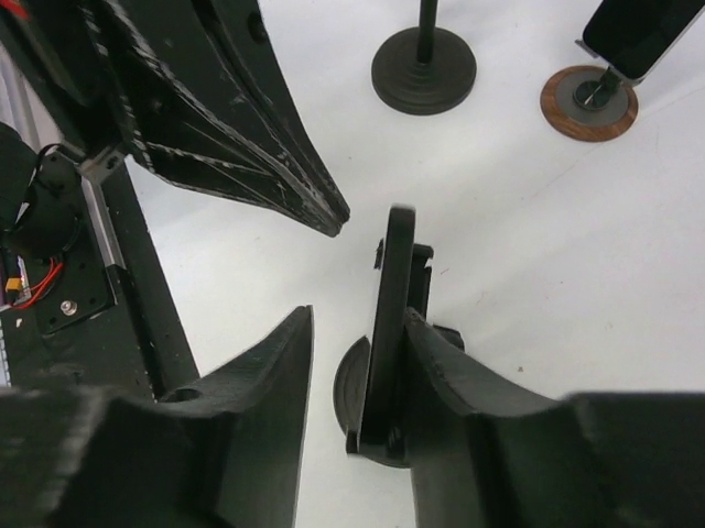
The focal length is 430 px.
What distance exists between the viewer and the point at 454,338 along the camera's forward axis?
0.36m

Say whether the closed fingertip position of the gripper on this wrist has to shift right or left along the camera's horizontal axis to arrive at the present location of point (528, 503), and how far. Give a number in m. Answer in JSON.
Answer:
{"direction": "right", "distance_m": 0.020}

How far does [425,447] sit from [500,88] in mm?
449

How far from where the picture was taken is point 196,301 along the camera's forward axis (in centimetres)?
40.2

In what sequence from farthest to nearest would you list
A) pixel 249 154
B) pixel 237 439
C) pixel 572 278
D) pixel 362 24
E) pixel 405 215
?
pixel 362 24
pixel 572 278
pixel 249 154
pixel 405 215
pixel 237 439

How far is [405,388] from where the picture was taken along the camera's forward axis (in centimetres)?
12.7

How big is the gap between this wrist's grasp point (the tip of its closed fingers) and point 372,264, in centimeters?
25.1

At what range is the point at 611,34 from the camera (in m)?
0.36

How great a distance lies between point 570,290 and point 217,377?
1.177 feet

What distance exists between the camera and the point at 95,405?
0.04 meters

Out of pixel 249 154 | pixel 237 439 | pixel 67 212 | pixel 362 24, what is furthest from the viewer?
pixel 362 24

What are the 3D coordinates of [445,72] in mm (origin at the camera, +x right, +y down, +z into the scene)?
(92, -204, 448)

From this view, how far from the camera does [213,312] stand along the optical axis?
15.65 inches

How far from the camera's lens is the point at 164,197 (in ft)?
1.46

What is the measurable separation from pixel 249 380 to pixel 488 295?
32.6 centimetres

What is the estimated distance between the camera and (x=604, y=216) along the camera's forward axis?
395 millimetres

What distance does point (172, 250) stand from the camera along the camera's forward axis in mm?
423

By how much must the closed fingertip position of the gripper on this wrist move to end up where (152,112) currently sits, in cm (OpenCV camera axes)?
(-7.1, -7.1, 0.1)

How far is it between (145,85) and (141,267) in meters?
0.33

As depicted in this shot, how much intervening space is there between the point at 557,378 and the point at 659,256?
0.481 feet

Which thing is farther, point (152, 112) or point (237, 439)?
point (152, 112)

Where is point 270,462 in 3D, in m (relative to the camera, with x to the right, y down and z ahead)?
(-0.017, 0.038, 0.083)

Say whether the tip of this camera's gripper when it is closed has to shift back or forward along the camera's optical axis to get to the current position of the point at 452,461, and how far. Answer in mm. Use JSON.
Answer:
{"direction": "back", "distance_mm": 83}

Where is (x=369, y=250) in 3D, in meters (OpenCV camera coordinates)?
(0.011, -0.016, 0.404)

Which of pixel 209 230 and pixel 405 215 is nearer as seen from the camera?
pixel 405 215

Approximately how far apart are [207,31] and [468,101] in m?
0.38

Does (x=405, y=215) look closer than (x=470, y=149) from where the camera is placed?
Yes
